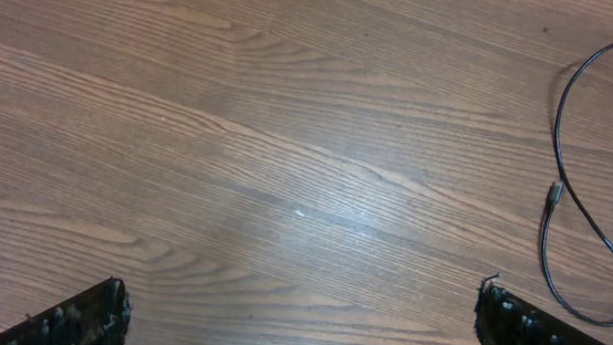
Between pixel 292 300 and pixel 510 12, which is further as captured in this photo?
pixel 510 12

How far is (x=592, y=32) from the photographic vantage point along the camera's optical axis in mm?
501

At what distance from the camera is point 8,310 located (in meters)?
0.38

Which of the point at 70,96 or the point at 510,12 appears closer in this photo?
the point at 70,96

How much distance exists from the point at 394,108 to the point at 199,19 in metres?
0.27

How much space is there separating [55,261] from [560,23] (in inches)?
27.94

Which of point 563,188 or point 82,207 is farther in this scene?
point 563,188

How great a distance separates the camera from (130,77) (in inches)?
17.02

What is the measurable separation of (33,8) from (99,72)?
4.58 inches

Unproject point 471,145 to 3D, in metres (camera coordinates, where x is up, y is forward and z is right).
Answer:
(0.034, 0.455, 0.211)

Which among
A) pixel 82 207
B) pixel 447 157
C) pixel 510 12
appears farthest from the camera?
pixel 510 12

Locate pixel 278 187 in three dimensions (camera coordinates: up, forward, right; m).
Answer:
(-0.018, 0.425, -0.033)

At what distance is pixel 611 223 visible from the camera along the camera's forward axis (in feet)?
1.49

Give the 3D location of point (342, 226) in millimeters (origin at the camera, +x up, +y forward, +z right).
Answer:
(-63, 423, 42)

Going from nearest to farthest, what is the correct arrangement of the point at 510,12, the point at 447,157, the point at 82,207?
the point at 82,207
the point at 447,157
the point at 510,12

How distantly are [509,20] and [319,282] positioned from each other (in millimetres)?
437

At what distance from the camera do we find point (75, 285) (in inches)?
15.29

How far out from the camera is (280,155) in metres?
0.43

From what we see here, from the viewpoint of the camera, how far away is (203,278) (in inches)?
15.77

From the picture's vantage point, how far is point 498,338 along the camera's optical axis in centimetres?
8.5

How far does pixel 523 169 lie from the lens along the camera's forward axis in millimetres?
456

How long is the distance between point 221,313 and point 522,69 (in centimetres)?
49.4

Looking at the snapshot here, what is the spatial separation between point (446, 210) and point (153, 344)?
14.49 inches
